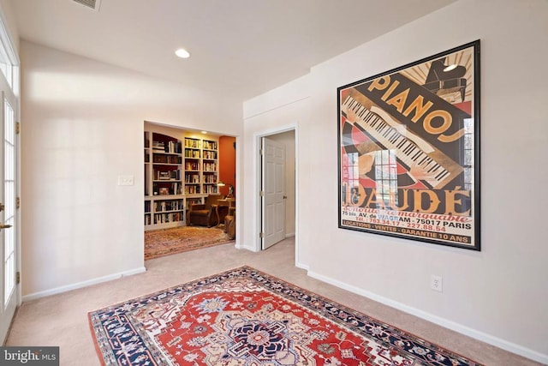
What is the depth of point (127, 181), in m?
3.123
